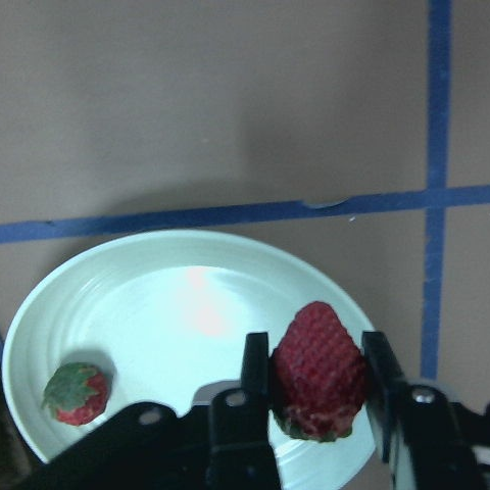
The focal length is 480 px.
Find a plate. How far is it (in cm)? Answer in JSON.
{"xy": [157, 306], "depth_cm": 24.3}
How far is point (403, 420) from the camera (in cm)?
10.3
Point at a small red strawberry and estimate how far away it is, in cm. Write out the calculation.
Pixel: (76, 393)
Edges: (75, 362), (75, 425)
Apparent size = 425 − 362 = 63 px
Real size ≈ 3.2 cm
Depth = focal length × real size ÷ apparent size = 480 × 3.2 ÷ 63 = 24.4 cm
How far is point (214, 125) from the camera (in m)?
0.213
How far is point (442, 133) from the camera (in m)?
0.216
